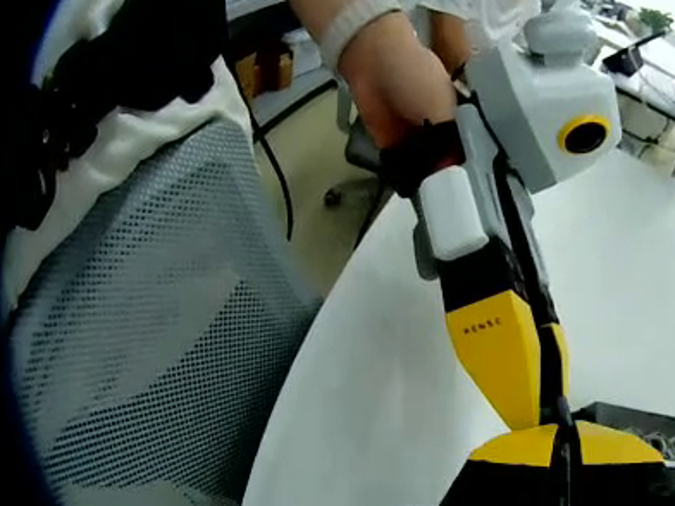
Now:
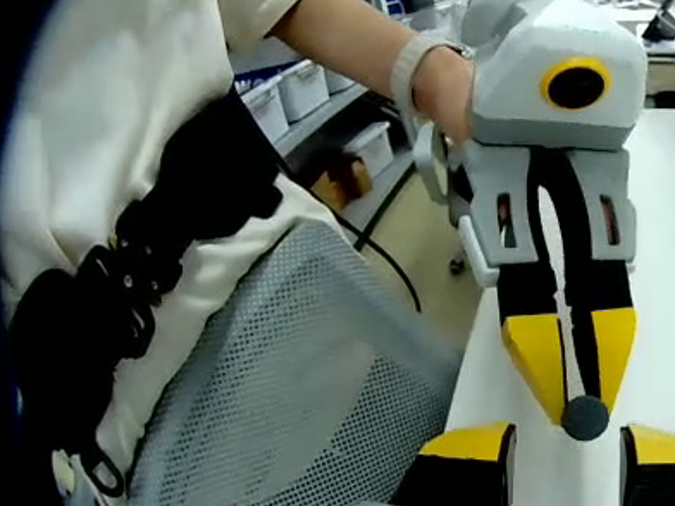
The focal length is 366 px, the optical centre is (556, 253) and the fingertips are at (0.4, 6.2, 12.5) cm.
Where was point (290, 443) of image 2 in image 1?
[143, 352]
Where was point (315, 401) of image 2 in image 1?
[175, 314]
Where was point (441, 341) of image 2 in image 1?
[299, 278]
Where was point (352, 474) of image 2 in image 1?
[193, 399]
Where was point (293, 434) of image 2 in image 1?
[148, 343]
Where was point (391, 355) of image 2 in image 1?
[254, 284]
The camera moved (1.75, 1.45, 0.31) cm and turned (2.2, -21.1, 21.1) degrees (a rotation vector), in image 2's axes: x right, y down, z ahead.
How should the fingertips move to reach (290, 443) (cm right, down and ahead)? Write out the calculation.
Match in image 1: (143, 352)
Lens distortion: too large to triangulate
Depth ≈ 16.7 cm
Right of the camera ≈ -17.4 cm
Down from the camera ≈ 12.4 cm
From the fingertips = (right, down, depth) − fingertips = (-17.4, 12.4, 16.7) − (0.4, 6.2, 12.5) = (-17.8, 6.2, 4.2) cm
Between the fingers? no
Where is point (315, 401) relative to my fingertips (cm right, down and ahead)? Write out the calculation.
Match in image 1: (175, 314)
Lens distortion: too large to triangulate
Depth ≈ 19.2 cm
Right of the camera ≈ -16.2 cm
Down from the camera ≈ 10.0 cm
From the fingertips = (right, down, depth) − fingertips = (-16.2, 10.0, 19.2) − (0.4, 6.2, 12.5) = (-16.6, 3.8, 6.7) cm
Between the fingers? no
